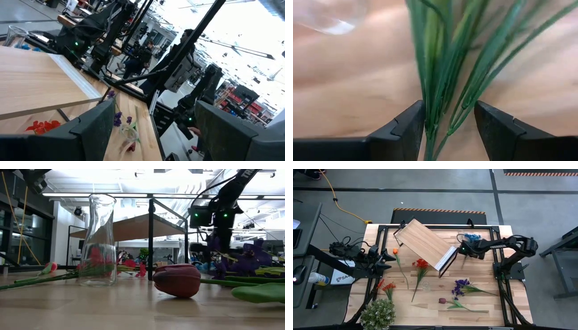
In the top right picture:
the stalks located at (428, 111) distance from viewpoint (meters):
0.106
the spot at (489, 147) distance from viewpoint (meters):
0.083
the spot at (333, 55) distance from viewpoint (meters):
0.111
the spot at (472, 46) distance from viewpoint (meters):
0.101
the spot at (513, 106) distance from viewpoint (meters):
0.102
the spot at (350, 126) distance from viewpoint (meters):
0.115
